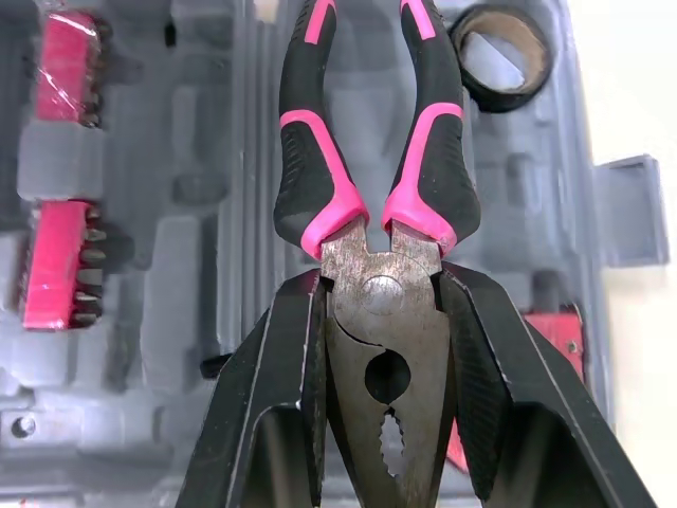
### Estimate how far from the lens point [362, 419] is.
8.0cm

### Has point [620, 235] got more than 9.4cm of space between it and the camera? True or false?
True

### How far back from the lens is point [147, 196]?
15.9cm

### What distance is point [51, 354] from the camera at?
15.1cm

### Order point [121, 301] and point [431, 322] by distance to the camera: which is closest?
Point [431, 322]

